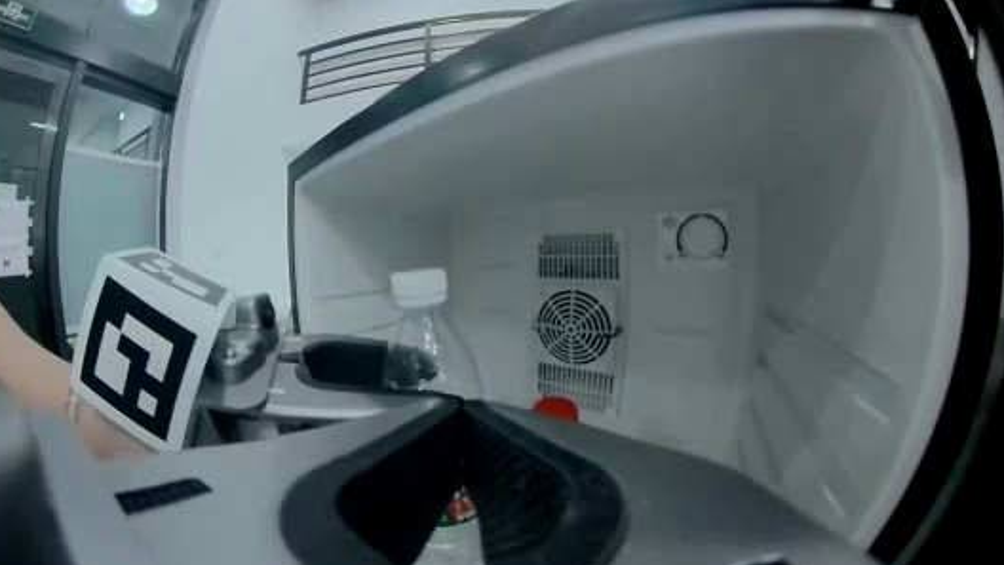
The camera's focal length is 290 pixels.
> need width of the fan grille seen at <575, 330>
8.2 cm
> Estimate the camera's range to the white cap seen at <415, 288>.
15.8 cm
